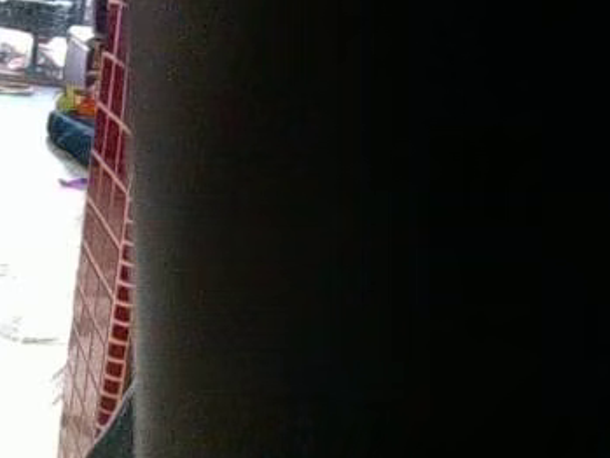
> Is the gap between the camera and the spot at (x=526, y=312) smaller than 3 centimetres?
No
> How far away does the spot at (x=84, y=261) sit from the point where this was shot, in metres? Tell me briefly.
Looking through the camera, the spot at (x=84, y=261) is about 0.658 metres away.
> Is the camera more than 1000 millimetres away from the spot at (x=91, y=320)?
No
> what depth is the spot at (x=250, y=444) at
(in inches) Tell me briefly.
In camera coordinates, the spot at (x=250, y=444) has a depth of 2.7 inches.
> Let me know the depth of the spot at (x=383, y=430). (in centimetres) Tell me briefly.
In this image, the depth of the spot at (x=383, y=430) is roughly 6.5 centimetres.
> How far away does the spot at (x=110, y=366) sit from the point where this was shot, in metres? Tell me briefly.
The spot at (x=110, y=366) appears at a camera distance of 0.585 metres.
